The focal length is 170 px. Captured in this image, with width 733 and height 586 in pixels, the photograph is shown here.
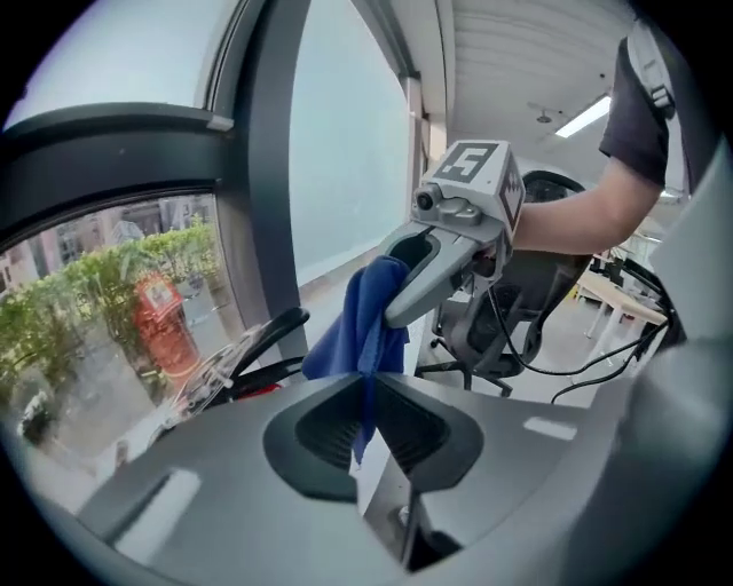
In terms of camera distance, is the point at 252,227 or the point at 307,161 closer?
the point at 252,227

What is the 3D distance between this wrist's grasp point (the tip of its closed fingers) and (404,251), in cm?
12.6

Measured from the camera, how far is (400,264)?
0.149 m

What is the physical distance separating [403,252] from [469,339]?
2.224 ft

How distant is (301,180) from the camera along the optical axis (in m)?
0.403

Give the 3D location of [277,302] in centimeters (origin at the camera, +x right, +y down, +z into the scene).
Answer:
(-14.6, 2.1, 27.3)

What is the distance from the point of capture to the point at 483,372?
64.0 centimetres

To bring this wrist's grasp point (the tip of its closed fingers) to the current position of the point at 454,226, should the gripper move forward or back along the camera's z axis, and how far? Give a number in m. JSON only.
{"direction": "forward", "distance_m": 0.033}

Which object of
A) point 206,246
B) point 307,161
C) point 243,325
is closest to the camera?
point 206,246

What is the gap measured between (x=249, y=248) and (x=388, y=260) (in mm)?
206

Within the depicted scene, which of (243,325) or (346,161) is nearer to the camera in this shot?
(243,325)

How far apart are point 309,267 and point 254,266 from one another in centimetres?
28.8

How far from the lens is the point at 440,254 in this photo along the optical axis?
139mm

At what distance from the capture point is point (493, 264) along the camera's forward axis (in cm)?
14.2

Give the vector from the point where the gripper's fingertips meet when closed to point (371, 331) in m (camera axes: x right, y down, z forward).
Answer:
(-0.002, -0.022, 0.019)

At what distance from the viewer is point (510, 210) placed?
114mm

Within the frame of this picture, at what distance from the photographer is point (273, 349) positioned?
300 millimetres

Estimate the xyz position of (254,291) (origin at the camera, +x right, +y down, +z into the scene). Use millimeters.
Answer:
(-178, 1, 254)

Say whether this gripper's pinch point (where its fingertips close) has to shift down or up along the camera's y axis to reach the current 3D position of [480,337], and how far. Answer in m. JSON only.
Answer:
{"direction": "down", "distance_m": 0.149}

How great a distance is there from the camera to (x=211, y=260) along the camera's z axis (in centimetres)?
26.5

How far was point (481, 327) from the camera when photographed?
65.3cm

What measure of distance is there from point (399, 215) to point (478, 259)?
1.401m

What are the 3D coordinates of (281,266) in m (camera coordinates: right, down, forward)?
(-0.136, -0.040, 0.266)

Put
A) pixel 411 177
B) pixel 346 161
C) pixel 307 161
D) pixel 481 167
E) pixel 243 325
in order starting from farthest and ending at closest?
pixel 411 177 > pixel 346 161 > pixel 307 161 > pixel 243 325 > pixel 481 167

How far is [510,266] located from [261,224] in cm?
69.2

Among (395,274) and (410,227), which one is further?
(410,227)

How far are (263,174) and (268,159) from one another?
2.4 centimetres
